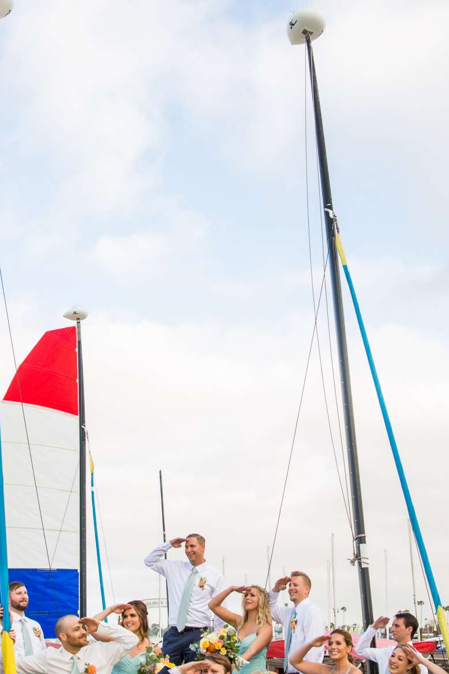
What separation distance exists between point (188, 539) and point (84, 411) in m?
11.2

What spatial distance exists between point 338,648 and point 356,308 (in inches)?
207

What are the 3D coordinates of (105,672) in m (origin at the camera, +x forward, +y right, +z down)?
(6.38, -0.85, 2.41)

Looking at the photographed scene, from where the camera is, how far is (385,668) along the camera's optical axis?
26.8 ft

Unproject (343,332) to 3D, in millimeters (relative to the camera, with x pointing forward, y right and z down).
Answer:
(10990, 1465, -47)

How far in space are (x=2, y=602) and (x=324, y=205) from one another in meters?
6.98

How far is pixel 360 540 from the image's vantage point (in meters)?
9.49

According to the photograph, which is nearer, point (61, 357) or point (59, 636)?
point (59, 636)

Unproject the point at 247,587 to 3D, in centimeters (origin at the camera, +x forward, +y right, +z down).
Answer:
(752, 19, 212)

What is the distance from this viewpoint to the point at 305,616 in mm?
8341

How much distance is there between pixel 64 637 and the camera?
6.14 m

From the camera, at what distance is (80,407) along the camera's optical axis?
18832 millimetres

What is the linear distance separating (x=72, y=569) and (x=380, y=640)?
316 inches

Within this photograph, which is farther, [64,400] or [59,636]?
[64,400]

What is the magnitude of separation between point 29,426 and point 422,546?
37.5 feet

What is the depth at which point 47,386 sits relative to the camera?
1894 cm

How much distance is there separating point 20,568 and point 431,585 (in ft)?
36.0

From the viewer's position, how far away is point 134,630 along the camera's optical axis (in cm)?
701

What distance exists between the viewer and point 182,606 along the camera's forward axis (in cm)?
833

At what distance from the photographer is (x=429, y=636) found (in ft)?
72.2
